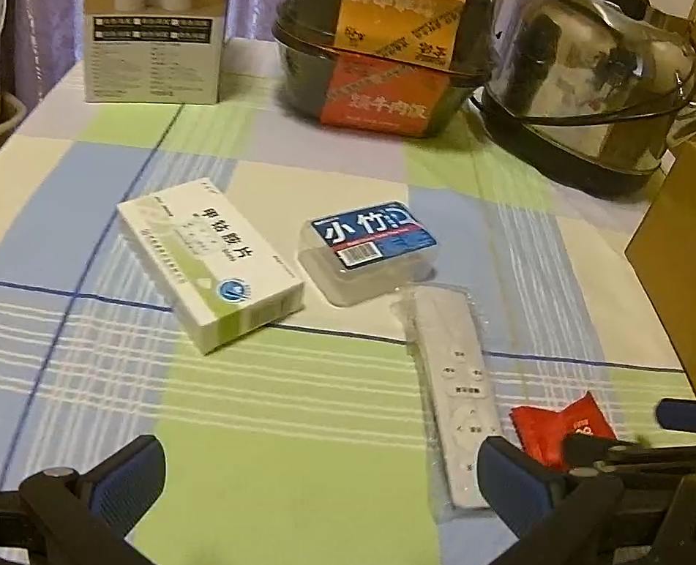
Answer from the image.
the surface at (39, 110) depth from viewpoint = 44.3 cm.
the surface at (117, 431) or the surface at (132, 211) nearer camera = The surface at (117, 431).
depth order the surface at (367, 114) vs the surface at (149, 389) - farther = The surface at (367, 114).
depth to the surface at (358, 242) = 34.9 cm.
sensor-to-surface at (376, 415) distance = 29.5 cm.
